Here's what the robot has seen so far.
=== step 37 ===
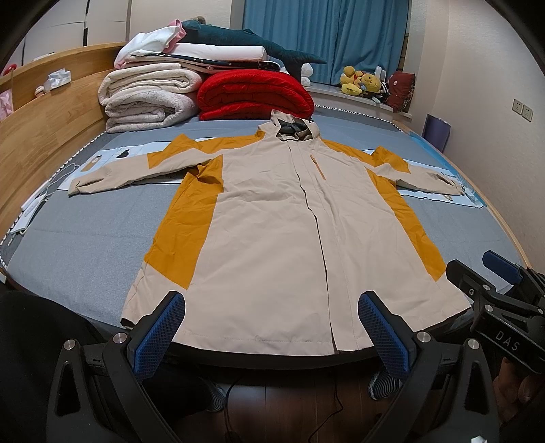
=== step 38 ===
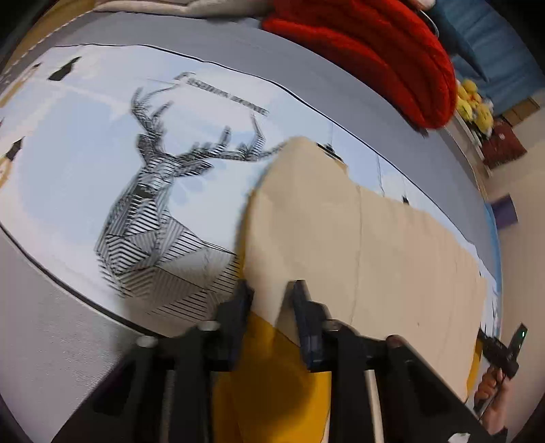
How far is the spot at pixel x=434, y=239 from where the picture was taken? It's about 27.1 cm away.
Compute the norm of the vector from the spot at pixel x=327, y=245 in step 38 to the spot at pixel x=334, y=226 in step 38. Best guess: 2.3 cm.
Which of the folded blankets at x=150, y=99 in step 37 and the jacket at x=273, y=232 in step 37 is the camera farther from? The folded blankets is deeper.
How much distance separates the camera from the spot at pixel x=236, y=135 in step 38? 19.4 cm or so.
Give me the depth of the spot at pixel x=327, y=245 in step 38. 17.4 cm or so.
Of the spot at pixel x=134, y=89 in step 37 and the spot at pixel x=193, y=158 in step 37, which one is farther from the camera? The spot at pixel x=134, y=89 in step 37 is more distant.
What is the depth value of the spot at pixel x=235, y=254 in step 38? Maybe 16.2 cm.
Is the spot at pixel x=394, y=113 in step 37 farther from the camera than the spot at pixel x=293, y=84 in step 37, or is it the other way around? The spot at pixel x=394, y=113 in step 37 is further away.
